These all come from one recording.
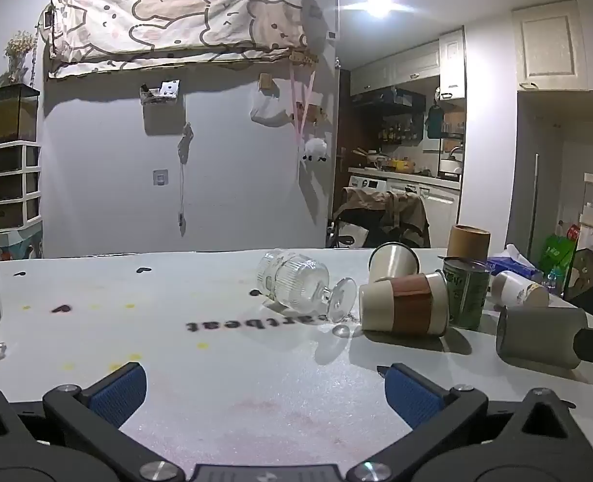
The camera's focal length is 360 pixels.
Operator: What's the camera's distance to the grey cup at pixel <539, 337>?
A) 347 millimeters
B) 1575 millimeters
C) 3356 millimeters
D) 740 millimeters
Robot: A)
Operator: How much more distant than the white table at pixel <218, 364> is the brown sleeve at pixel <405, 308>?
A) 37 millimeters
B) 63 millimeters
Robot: B)
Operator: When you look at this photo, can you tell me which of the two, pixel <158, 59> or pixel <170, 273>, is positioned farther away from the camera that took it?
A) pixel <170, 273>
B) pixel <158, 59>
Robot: B)
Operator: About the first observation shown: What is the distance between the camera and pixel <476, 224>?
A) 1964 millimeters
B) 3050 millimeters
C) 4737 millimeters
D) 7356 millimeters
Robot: A)
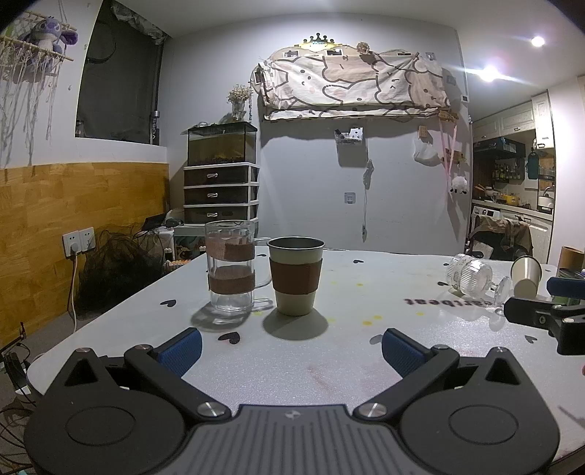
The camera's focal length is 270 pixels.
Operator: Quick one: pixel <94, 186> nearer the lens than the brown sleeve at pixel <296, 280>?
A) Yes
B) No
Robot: B)
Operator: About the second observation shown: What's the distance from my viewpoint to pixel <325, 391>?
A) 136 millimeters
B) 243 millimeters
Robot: B)
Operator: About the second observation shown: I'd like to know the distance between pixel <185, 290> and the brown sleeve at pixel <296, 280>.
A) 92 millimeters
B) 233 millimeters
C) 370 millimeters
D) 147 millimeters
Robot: B)
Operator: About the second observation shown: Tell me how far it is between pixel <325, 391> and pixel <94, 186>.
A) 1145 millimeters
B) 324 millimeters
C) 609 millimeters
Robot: A)
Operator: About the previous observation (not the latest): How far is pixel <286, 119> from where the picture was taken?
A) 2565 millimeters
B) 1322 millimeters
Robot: B)
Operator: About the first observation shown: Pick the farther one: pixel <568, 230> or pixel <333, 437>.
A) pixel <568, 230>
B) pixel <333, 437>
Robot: A)
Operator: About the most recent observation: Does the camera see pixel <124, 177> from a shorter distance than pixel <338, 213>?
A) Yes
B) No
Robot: A)
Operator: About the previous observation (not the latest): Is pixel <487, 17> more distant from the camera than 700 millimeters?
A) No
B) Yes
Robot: B)
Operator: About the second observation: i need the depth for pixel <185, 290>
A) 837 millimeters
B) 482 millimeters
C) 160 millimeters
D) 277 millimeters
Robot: B)
